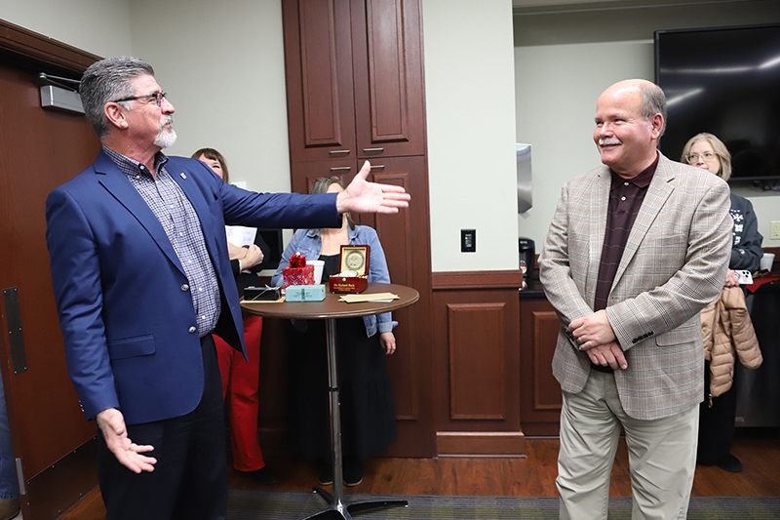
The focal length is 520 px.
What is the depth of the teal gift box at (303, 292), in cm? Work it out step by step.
Opposite edges: (285, 294), (325, 292)
Actual size ≈ 16.0 cm
Size in pixels = √((325 − 285)² + (294 − 292)²) = 40 px
Distance from the camera = focal length × actual size / size in pixels = 520 × 16.0 / 40 = 208.0 cm
